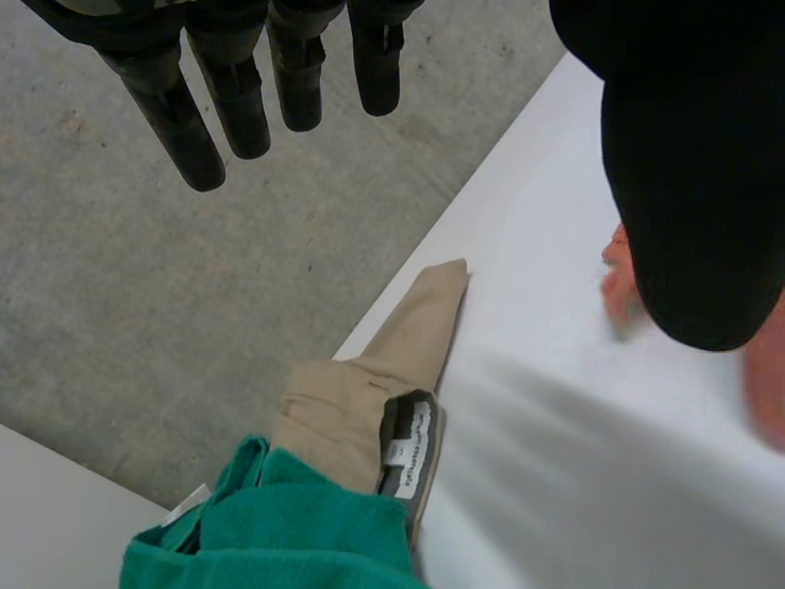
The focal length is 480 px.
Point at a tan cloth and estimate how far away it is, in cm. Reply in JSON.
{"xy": [336, 404], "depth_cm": 38.0}
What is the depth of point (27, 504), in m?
0.50
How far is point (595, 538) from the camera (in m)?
0.21
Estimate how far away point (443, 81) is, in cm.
66.8
